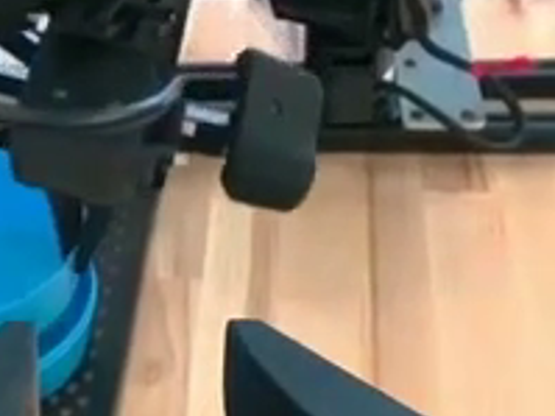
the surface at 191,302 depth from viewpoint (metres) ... 0.542
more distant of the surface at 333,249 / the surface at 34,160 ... surface at 333,249
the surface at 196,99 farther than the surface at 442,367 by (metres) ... 0.147
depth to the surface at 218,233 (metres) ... 0.583
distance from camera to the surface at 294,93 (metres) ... 0.418
